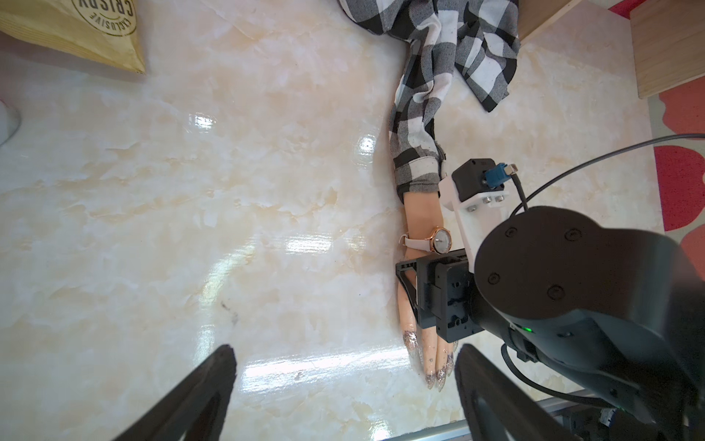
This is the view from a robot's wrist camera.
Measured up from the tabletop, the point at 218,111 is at 0 inches.
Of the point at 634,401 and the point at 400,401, the point at 634,401 is higher.
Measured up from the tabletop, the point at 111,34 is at 1 inch.
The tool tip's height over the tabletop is 8 inches.
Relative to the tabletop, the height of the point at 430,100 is 2 inches.
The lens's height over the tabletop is 12 inches.
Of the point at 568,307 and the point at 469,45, the point at 568,307 is higher.
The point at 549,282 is 8 inches above the tabletop.
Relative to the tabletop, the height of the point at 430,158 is 2 inches.
